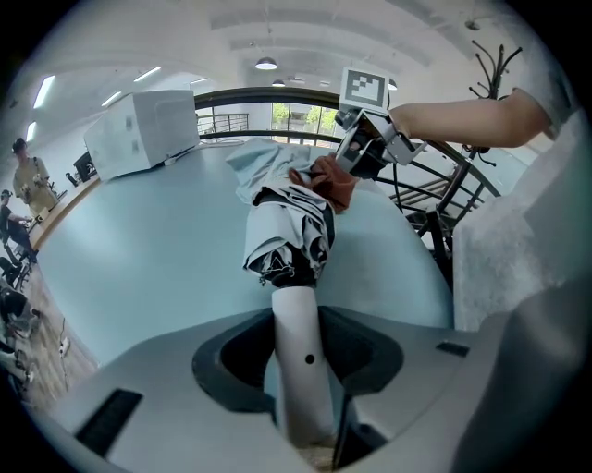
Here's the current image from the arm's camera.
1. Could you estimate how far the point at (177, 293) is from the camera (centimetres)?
10.6 cm
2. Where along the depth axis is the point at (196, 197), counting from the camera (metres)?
0.214 m
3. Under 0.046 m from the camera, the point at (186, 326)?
No
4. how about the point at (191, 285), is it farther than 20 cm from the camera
No
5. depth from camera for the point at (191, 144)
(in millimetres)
425 mm
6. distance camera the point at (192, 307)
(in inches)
4.0 in
